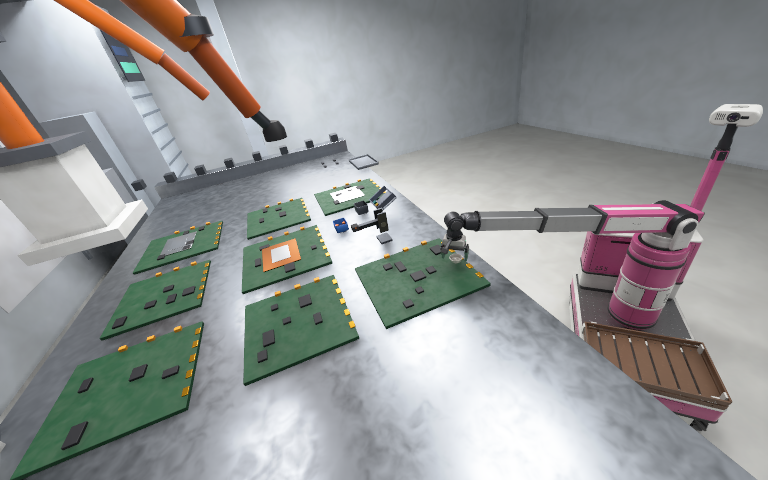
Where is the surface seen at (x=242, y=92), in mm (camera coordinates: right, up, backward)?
(-677, 706, -1437)

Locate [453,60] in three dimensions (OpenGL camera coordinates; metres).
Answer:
(1.257, 3.246, -5.427)

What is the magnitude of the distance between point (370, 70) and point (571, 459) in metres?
5.472

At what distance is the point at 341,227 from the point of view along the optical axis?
190.0 centimetres

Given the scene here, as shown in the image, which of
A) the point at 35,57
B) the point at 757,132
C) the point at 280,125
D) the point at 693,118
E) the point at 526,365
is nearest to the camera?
the point at 526,365

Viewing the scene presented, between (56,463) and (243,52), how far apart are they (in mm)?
4863

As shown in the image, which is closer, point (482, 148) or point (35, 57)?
point (35, 57)

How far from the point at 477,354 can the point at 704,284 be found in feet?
7.619

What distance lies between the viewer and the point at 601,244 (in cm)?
178.8

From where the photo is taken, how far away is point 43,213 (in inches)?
85.65

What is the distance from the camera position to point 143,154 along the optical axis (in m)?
3.382

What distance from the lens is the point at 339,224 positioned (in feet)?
6.540

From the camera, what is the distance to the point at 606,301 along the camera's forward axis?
74.51 inches

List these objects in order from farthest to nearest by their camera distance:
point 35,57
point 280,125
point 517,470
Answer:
point 35,57 → point 280,125 → point 517,470

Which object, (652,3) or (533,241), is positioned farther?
(652,3)

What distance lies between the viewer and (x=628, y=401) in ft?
2.794

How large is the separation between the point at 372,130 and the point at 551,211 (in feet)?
15.228

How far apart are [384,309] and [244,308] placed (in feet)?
2.276

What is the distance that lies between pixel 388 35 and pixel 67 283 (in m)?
5.338

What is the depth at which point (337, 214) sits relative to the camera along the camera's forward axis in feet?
7.049

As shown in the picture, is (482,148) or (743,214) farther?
(482,148)

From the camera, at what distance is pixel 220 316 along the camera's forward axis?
4.652 feet

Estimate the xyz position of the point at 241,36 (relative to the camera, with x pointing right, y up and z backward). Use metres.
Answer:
(-1.997, 2.852, -4.205)
